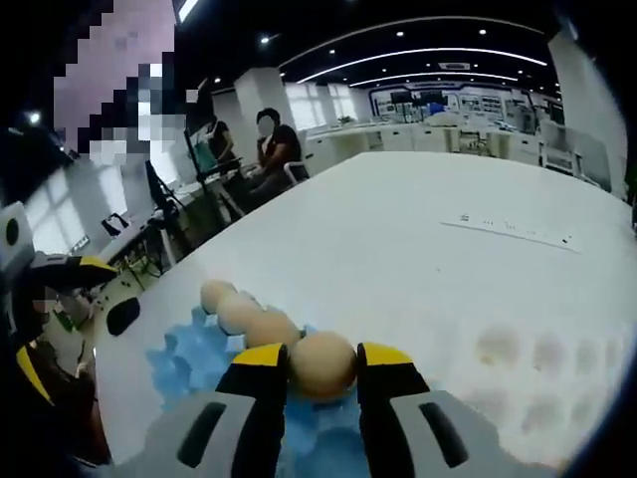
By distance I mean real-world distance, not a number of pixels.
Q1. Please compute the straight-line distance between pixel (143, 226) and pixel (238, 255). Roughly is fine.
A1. roughly 26 cm

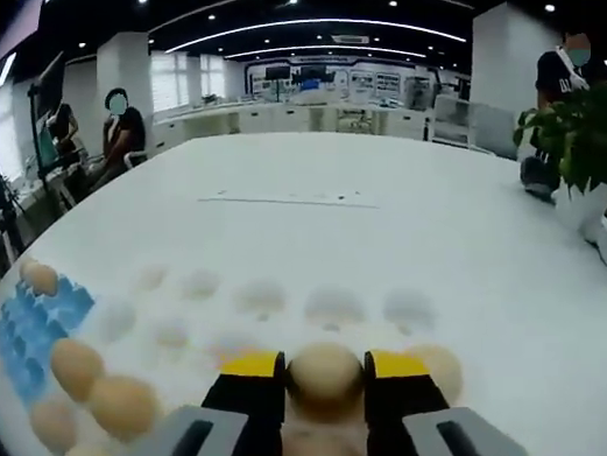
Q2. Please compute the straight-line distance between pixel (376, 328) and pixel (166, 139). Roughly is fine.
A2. roughly 336 cm

